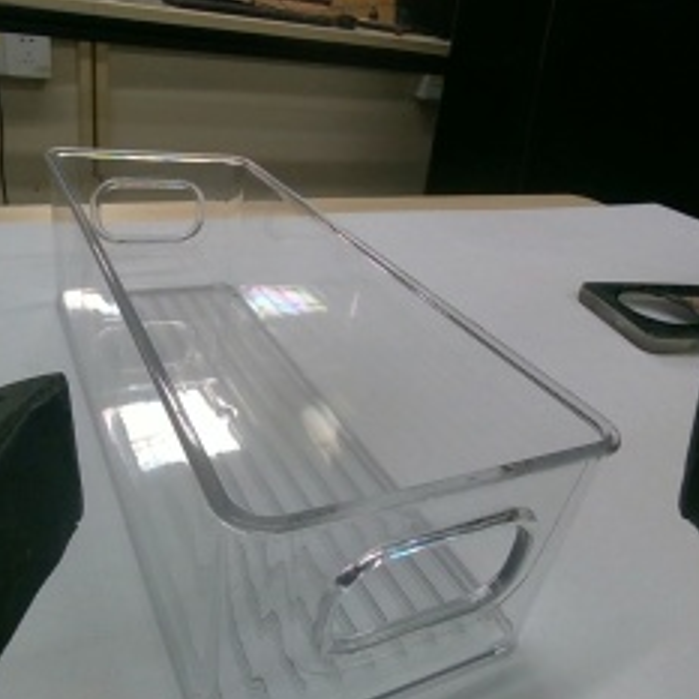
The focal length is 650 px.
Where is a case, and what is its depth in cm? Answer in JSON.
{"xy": [349, 454], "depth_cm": 25.2}
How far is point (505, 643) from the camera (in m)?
0.18
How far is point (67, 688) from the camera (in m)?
0.16
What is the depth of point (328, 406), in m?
0.28
